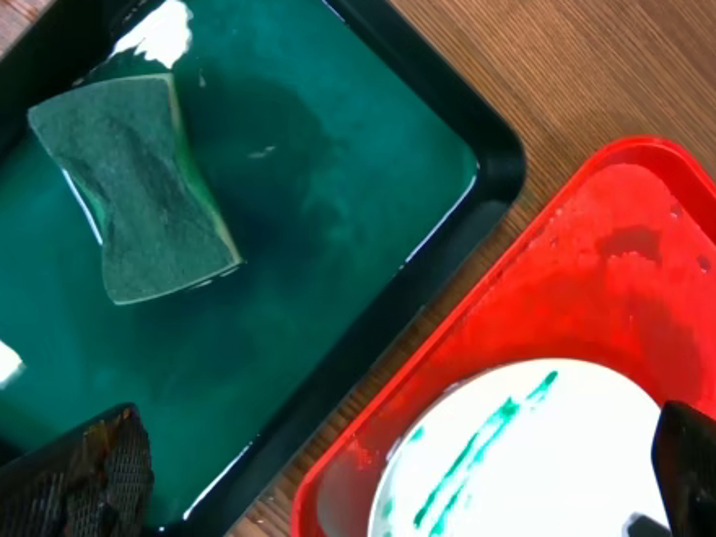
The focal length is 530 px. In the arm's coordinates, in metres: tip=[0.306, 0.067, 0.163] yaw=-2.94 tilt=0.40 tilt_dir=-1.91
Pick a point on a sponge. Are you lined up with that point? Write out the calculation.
Sponge: at (106, 127)
Going straight down, the gripper lands at: (327, 272)
Offset right in the image ≈ -0.089 m
Offset up in the image ≈ 0.065 m
Image right, in the arm's axes = (cos(yaw), sin(yaw)) = (cos(-2.94), sin(-2.94)) = (-0.980, -0.200)
Image up, in the arm's axes = (-sin(yaw), cos(yaw)) = (0.200, -0.980)
Move = offset right * image right + offset up * image up = -0.089 * (-0.980, -0.200) + 0.065 * (0.200, -0.980) = (0.100, -0.046) m
Target = tip + move = (0.306, 0.067) + (0.100, -0.046) = (0.406, 0.021) m
Length of the move = sqrt(0.100^2 + (-0.046)^2) = 0.110 m
Lined up (within 0.02 m)? 0.110 >= 0.02, so no
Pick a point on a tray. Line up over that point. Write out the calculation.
Tray: at (334, 116)
Going straight down, the gripper lands at: (327, 272)
Offset right in the image ≈ 0.004 m
Offset up in the image ≈ 0.076 m
Image right, in the arm's axes = (cos(yaw), sin(yaw)) = (cos(-2.94), sin(-2.94)) = (-0.980, -0.200)
Image up, in the arm's axes = (-sin(yaw), cos(yaw)) = (0.200, -0.980)
Move = offset right * image right + offset up * image up = 0.004 * (-0.980, -0.200) + 0.076 * (0.200, -0.980) = (0.011, -0.075) m
Target = tip + move = (0.306, 0.067) + (0.011, -0.075) = (0.317, -0.008) m
Length of the move = sqrt(0.011^2 + (-0.075)^2) = 0.076 m
Lined up before the move (within 0.02 m)? 0.076 >= 0.02, so no
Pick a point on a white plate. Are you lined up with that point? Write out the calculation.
White plate: at (523, 458)
Going straight down, the gripper lands at: (327, 272)
Offset right in the image ≈ 0.110 m
Offset up in the image ≈ -0.110 m
Image right, in the arm's axes = (cos(yaw), sin(yaw)) = (cos(-2.94), sin(-2.94)) = (-0.980, -0.200)
Image up, in the arm's axes = (-sin(yaw), cos(yaw)) = (0.200, -0.980)
Move = offset right * image right + offset up * image up = 0.110 * (-0.980, -0.200) + (-0.110) * (0.200, -0.980) = (-0.130, 0.086) m
Target = tip + move = (0.306, 0.067) + (-0.130, 0.086) = (0.176, 0.153) m
Length of the move = sqrt((-0.130)^2 + 0.086^2) = 0.156 m
Lined up (within 0.02 m)? 0.156 >= 0.02, so no
